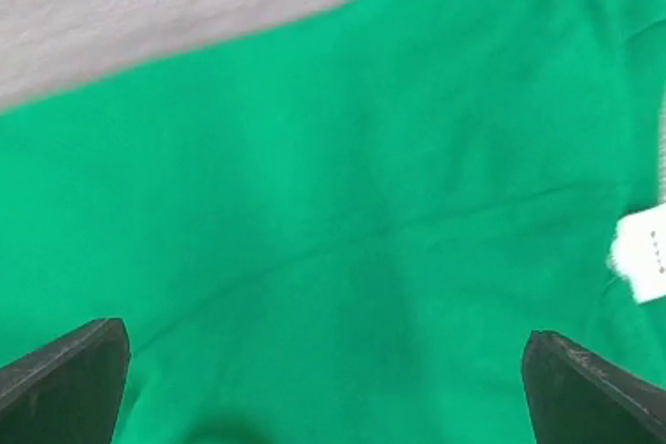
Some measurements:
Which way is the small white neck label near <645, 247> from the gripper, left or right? Right
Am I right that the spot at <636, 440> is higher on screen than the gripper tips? No
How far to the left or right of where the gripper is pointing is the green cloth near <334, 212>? Right: 2 mm
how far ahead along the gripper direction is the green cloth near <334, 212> 94 mm
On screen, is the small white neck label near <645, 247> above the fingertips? Yes
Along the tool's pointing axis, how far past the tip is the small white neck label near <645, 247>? 75 mm
